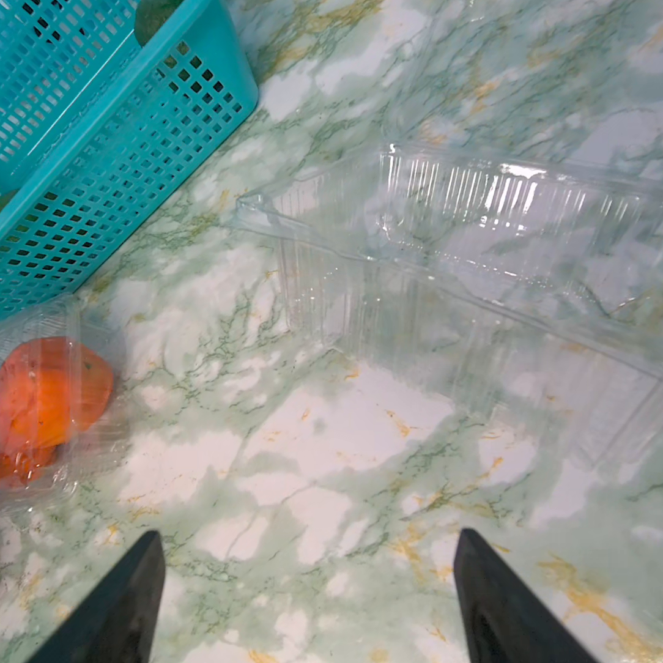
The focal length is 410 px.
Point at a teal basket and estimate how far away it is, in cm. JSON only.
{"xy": [37, 104], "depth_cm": 42.7}
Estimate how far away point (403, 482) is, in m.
0.224
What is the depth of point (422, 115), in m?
0.267
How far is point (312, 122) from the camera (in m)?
0.303
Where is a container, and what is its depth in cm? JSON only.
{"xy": [546, 292], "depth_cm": 21.6}
